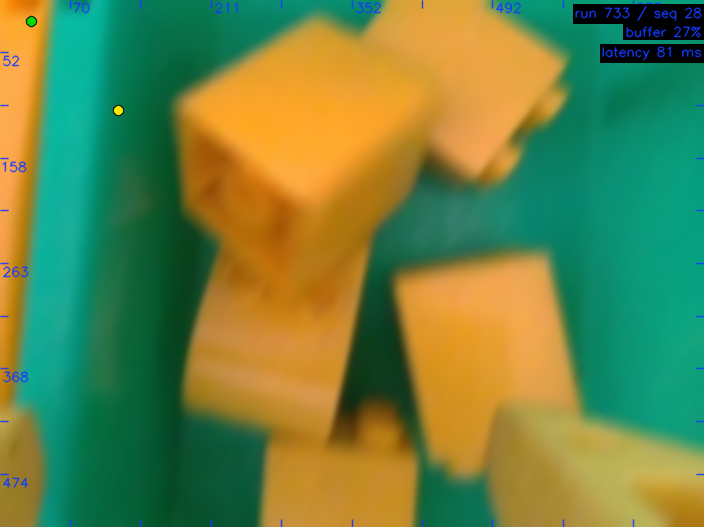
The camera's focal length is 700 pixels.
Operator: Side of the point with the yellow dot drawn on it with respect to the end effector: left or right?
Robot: Left
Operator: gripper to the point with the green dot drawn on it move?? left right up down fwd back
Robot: Left: 38 mm, up: 46 mm, forward: 46 mm
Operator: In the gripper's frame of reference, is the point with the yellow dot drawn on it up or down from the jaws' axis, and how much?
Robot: Up: 31 mm
